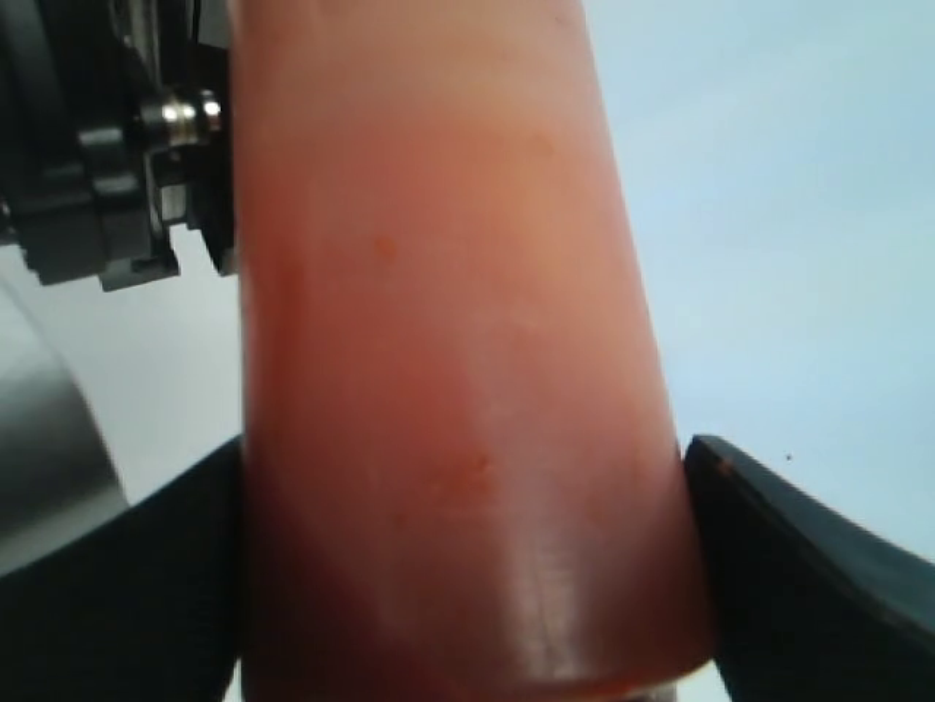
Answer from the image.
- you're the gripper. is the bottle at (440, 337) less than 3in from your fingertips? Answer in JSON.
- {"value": true}
